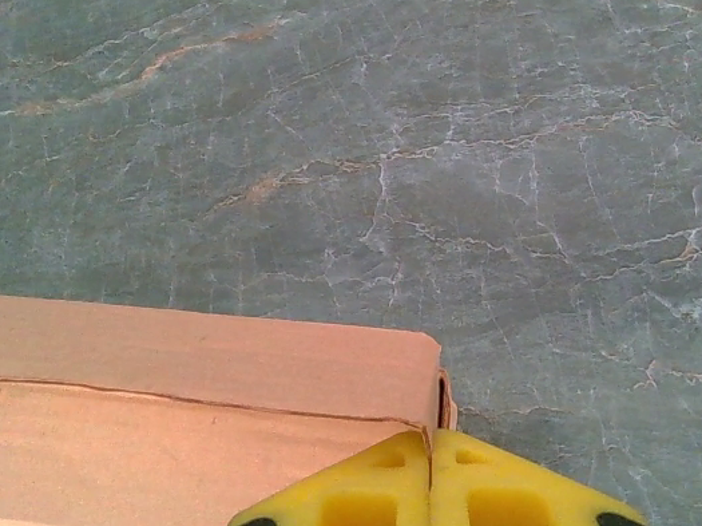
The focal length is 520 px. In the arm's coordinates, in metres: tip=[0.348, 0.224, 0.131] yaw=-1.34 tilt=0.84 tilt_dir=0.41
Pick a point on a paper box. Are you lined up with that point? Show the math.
Paper box: at (199, 399)
Spot straight below the gripper: (488, 459)
Error right in the image ≈ -0.039 m
Error up in the image ≈ 0.009 m
Image right, in the arm's axes = (cos(yaw), sin(yaw)) = (cos(-1.34), sin(-1.34)) = (0.229, -0.973)
Image up, in the arm's axes = (-sin(yaw), cos(yaw)) = (0.973, 0.229)
Move = error right × image right + error up × image up = -0.039 × (0.229, -0.973) + 0.009 × (0.973, 0.229) = (0.000, 0.040) m
Goal = tip + move = (0.348, 0.224) + (0.000, 0.040) = (0.348, 0.264) m
Length of the move = √(0.000² + 0.040²) = 0.040 m
Lined up (within 0.02 m)? 0.040 ≥ 0.02, so no
